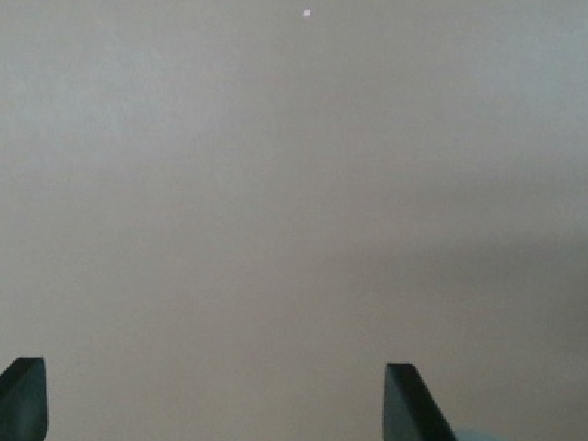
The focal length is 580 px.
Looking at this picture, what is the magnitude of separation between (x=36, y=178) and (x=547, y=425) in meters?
0.675

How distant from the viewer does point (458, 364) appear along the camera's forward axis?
27.82 inches

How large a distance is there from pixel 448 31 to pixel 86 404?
2.026 feet

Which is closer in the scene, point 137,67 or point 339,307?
point 137,67

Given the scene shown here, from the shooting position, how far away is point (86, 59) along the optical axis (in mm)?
641

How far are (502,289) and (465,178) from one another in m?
0.138

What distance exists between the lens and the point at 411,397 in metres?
0.136

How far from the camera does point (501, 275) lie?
0.692m

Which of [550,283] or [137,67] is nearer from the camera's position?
[137,67]

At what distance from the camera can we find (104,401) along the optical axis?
705mm

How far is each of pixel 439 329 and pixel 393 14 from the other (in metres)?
0.370

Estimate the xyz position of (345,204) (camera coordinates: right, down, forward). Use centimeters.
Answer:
(5.9, -1.9, 67.5)

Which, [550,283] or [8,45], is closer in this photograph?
[8,45]

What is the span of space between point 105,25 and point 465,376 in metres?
0.591

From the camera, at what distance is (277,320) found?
0.694 meters

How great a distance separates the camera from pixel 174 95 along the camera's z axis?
650 millimetres

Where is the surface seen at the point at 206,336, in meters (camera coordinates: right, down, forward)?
(-0.106, 0.138, 0.695)

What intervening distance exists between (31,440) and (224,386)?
1.908 ft

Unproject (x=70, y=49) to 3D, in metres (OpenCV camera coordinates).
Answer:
(-0.261, -0.200, 0.639)

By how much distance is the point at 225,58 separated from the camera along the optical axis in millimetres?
645

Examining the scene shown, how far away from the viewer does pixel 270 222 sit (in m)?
0.676
